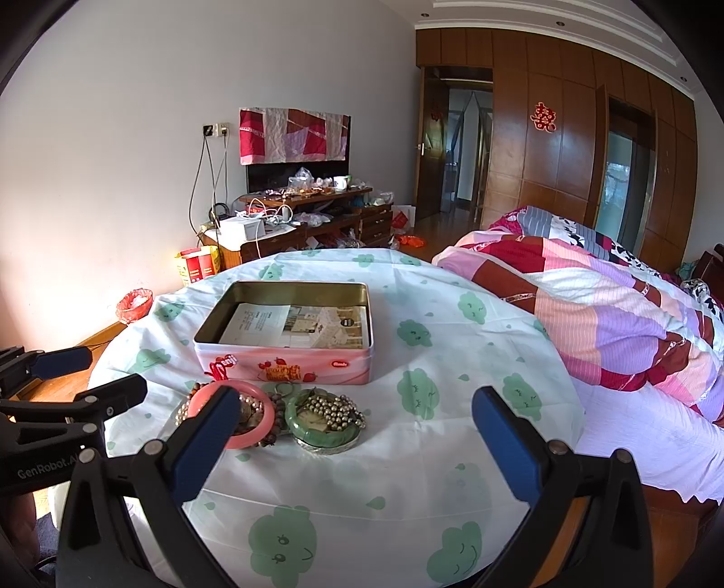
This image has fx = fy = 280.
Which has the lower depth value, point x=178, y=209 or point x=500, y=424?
point x=500, y=424
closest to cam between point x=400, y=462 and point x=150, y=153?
point x=400, y=462
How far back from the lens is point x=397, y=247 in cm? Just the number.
238.5
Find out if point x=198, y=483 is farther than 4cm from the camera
Yes
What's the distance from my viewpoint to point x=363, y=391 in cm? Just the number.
28.1
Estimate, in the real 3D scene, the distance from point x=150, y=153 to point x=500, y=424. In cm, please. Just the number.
169.8
